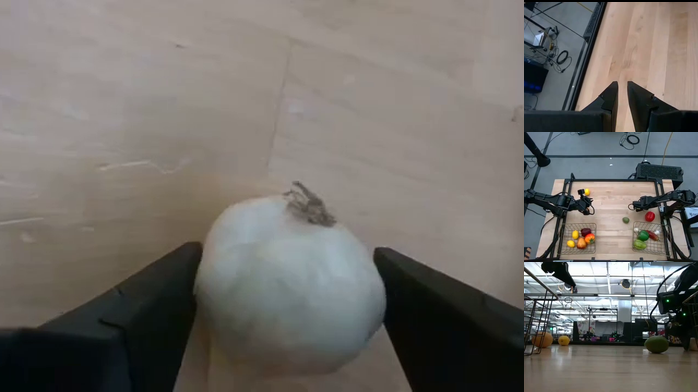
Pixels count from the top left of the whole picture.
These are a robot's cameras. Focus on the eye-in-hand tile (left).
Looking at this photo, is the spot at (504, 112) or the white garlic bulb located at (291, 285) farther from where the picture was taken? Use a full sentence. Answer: Of the pair the spot at (504, 112) and the white garlic bulb located at (291, 285), the one farther out is the spot at (504, 112).
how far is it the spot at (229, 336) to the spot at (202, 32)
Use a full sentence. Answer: In the real scene, the spot at (229, 336) and the spot at (202, 32) are separated by 3.5 inches, point to point.
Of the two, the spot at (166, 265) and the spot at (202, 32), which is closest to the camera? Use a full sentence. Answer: Of the spot at (166, 265) and the spot at (202, 32), the lower depth value goes to the spot at (166, 265).
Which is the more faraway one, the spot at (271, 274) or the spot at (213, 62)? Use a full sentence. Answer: Checking the spot at (271, 274) against the spot at (213, 62), the farther from the camera turns out to be the spot at (213, 62).
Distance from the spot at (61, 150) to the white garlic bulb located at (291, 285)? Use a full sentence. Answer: The white garlic bulb located at (291, 285) and the spot at (61, 150) are 3.0 inches apart.
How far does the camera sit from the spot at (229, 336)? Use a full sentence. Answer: In this image, the depth of the spot at (229, 336) is roughly 3.3 inches.
